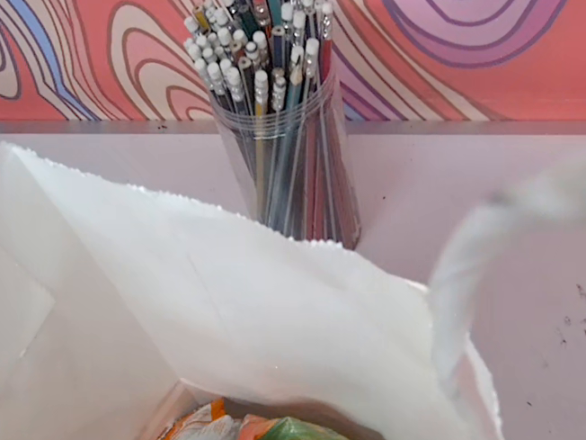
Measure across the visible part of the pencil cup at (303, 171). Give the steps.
True span ≈ 7.4 cm
Edge pixels: (247, 192), (343, 157)
Apparent span = √((343 − 247)² + (192 − 157)²) = 102 px
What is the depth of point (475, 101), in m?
0.551
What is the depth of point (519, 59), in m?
0.514
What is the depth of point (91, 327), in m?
0.232
